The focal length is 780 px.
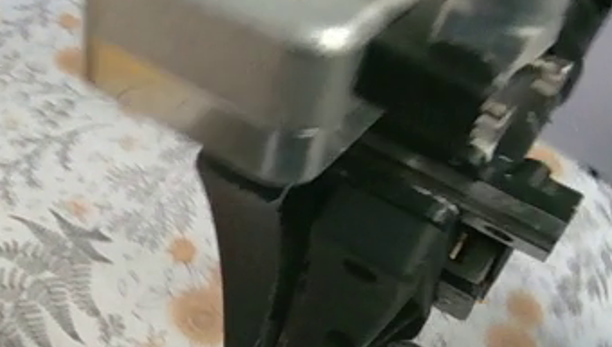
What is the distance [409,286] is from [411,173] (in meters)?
0.023

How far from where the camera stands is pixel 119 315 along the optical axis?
0.482 meters

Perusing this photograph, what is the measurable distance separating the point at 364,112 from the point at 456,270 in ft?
0.295

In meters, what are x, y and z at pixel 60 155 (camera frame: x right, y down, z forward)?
(-0.185, -0.014, 0.563)

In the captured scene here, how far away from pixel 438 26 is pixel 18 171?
0.491 m

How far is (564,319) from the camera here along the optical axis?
60.3 centimetres

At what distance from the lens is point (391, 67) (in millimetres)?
102

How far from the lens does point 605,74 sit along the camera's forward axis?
77.0cm

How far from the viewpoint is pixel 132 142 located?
59.6 cm

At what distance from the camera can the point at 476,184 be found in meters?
0.152

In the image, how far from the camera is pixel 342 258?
6.26 inches

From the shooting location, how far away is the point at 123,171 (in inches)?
22.47

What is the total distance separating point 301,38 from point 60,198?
473 mm

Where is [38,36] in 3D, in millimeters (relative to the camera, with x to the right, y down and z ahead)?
(-230, -118, 650)

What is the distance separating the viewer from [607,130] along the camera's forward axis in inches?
31.18

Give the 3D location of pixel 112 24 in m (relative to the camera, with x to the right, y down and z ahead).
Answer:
(-0.028, -0.021, 0.109)

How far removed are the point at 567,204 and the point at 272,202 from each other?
55mm
